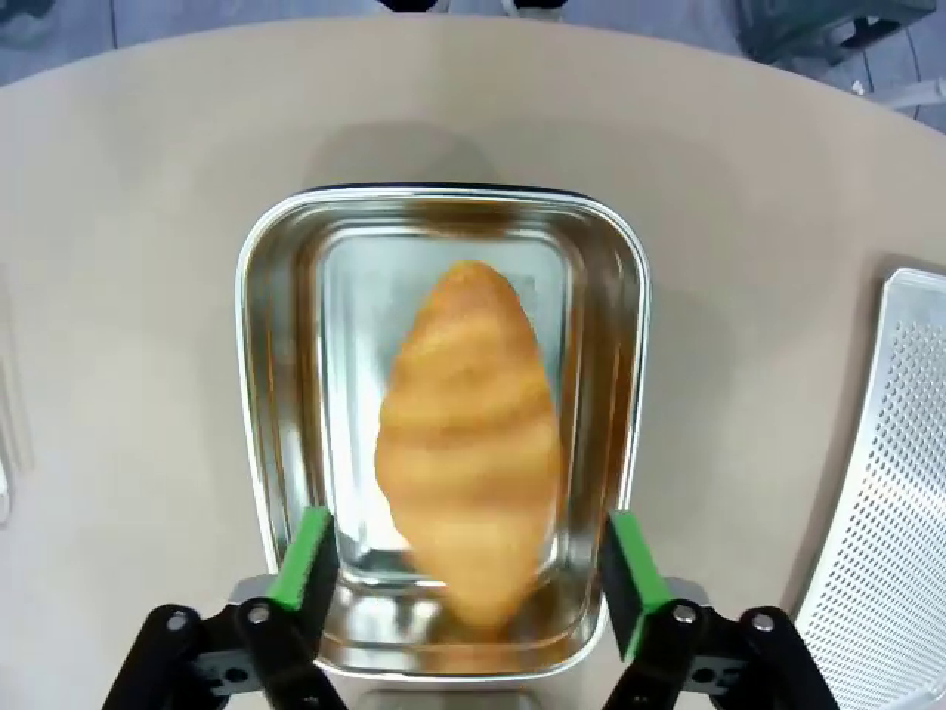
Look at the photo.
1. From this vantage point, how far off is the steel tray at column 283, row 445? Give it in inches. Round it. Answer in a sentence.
From the lens, the steel tray at column 283, row 445 is about 7in away.
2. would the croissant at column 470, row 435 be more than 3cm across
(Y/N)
Y
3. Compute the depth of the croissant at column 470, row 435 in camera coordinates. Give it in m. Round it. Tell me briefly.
The depth of the croissant at column 470, row 435 is 0.17m.
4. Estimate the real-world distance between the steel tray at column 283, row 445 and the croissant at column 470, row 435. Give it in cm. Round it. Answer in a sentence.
The vector from the steel tray at column 283, row 445 to the croissant at column 470, row 435 has a length of 7cm.
